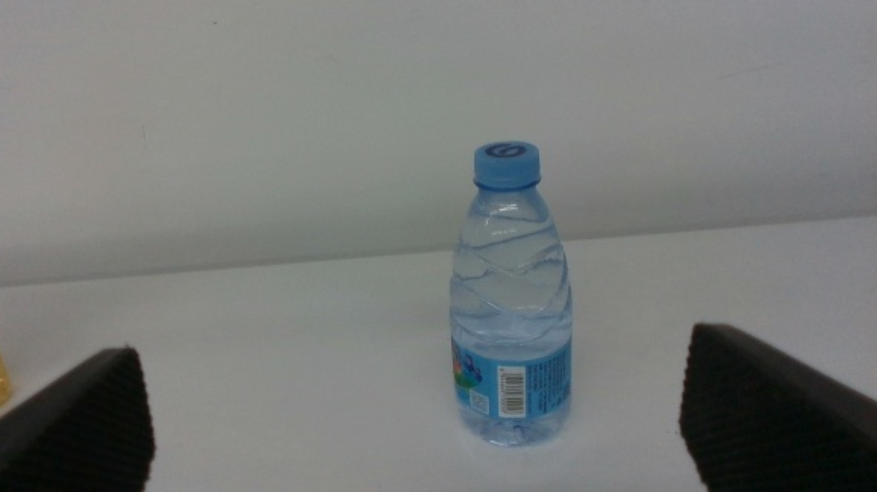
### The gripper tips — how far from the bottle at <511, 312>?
22.0 cm

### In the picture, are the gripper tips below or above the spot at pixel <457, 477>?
Above

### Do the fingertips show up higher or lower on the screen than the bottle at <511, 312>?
Lower

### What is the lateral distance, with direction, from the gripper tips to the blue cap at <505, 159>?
Right: 4.6 cm

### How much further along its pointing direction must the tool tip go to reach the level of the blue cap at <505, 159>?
20.3 cm

